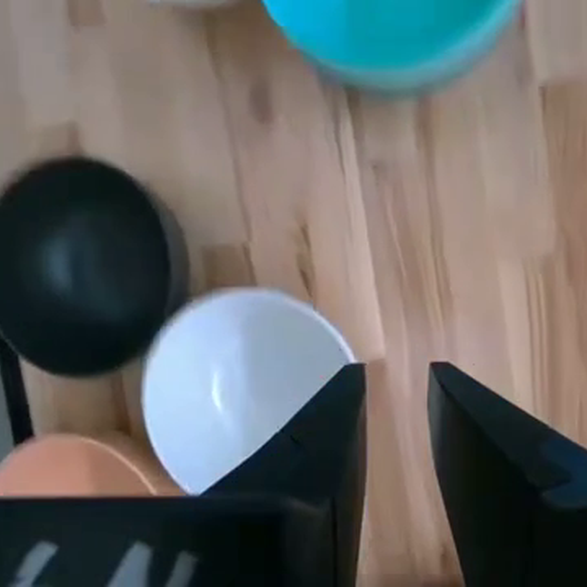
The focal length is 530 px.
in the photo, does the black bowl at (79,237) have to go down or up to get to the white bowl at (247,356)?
down
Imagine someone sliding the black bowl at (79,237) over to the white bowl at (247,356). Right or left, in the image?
right
